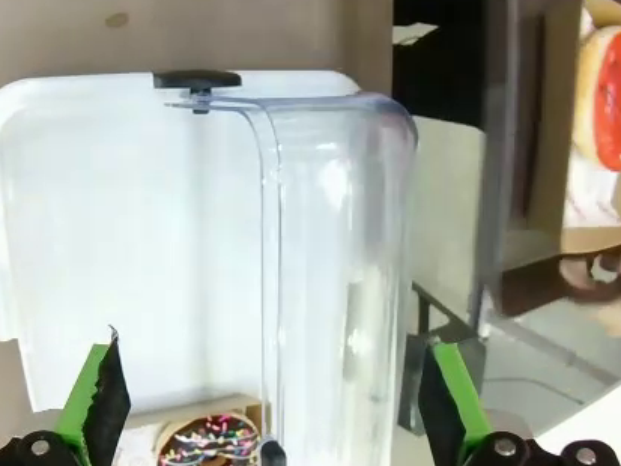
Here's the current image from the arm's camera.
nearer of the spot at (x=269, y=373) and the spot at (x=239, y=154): spot at (x=239, y=154)
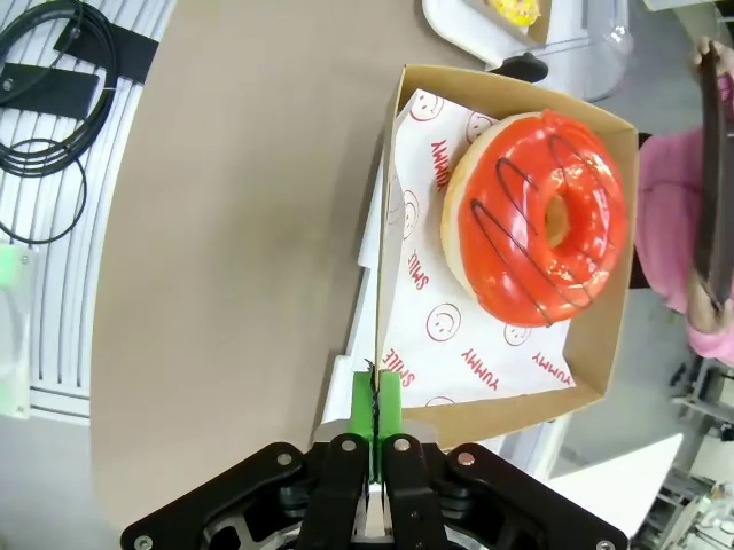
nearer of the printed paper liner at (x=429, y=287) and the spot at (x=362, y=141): printed paper liner at (x=429, y=287)
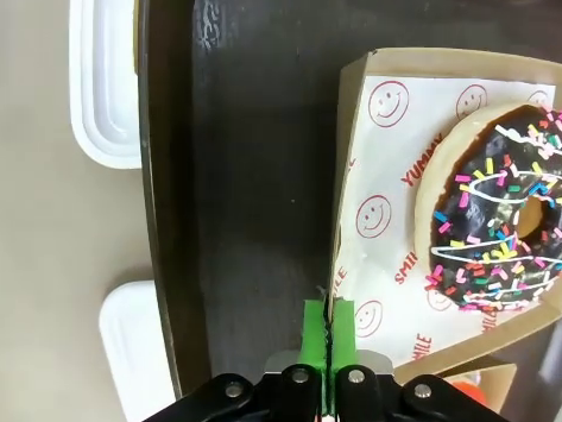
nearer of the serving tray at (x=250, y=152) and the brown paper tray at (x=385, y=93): brown paper tray
